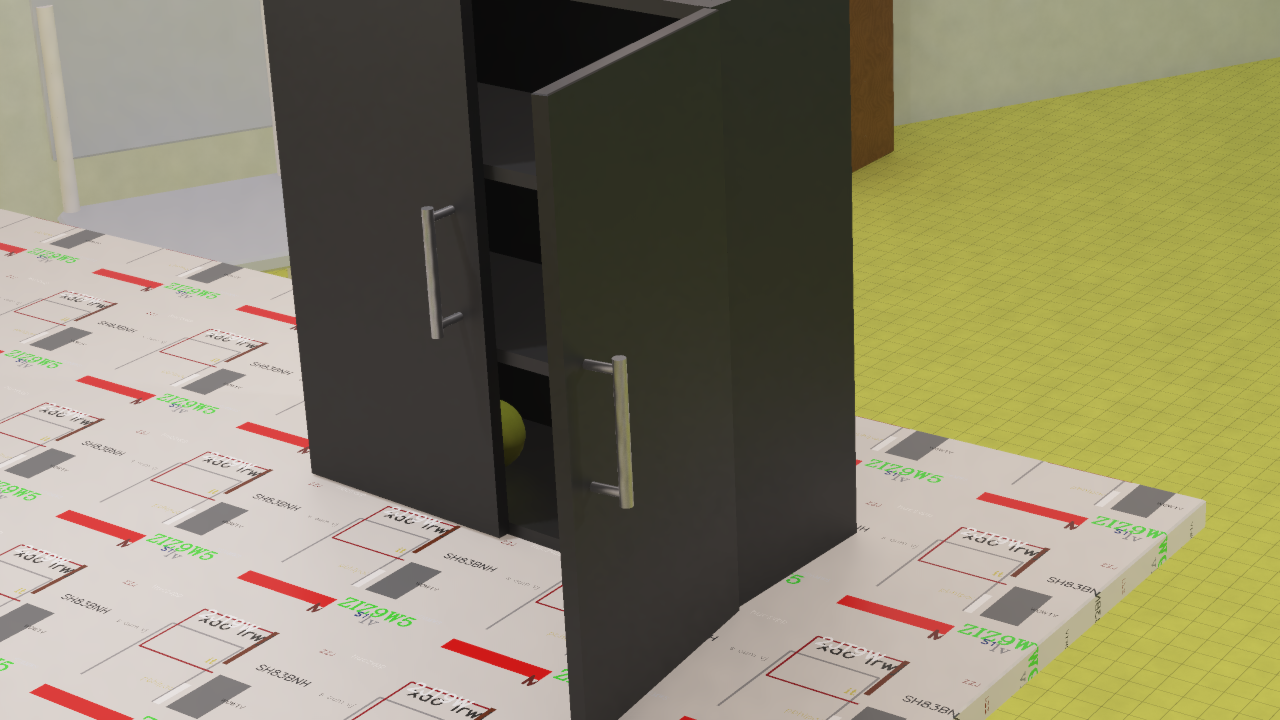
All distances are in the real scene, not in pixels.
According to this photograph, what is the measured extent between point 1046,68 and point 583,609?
4520 millimetres

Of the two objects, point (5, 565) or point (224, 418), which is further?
point (224, 418)

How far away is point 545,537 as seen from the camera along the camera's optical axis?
234.0 cm

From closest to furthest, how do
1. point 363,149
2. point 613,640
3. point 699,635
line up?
point 613,640 < point 699,635 < point 363,149

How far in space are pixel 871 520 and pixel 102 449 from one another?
2.617 feet

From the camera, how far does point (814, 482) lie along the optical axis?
2.27 m

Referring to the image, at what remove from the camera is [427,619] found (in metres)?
2.22

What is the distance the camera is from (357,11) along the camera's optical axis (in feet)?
7.39

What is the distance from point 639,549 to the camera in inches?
79.97

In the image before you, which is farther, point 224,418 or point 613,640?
point 224,418

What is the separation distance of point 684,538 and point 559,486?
0.20 meters

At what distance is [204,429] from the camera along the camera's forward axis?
2630mm

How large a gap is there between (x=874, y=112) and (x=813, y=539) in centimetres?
366.2

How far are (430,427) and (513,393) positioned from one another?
0.23 metres

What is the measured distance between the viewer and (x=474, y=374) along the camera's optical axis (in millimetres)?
2308

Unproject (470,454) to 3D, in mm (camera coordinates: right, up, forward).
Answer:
(-156, -87, 2347)

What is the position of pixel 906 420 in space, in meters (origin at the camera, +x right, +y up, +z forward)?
(0.474, -0.108, 4.538)

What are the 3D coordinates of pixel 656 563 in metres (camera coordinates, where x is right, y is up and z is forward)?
(0.013, -0.164, 2.060)

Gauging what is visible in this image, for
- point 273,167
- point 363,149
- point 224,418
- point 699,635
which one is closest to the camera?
point 699,635

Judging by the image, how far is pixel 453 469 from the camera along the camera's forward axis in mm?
2370

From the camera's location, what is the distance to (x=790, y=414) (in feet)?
7.27

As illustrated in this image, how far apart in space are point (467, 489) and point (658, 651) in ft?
1.15

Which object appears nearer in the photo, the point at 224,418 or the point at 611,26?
the point at 611,26
